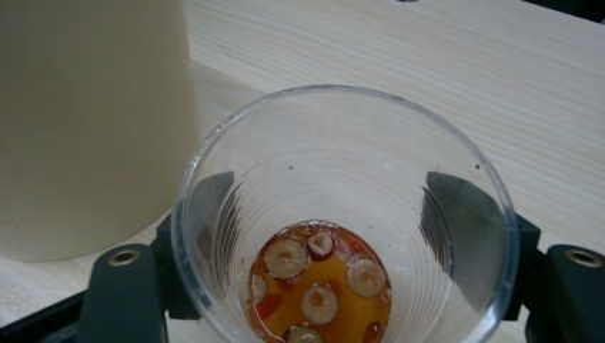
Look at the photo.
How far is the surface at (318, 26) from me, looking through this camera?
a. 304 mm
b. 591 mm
a

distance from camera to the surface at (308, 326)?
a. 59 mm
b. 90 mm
b

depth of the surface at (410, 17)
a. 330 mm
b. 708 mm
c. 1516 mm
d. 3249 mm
a

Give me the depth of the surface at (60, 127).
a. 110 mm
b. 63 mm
a

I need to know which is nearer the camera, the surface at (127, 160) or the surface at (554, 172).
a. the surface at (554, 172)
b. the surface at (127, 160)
b

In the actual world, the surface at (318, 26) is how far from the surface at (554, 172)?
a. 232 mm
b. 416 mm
a

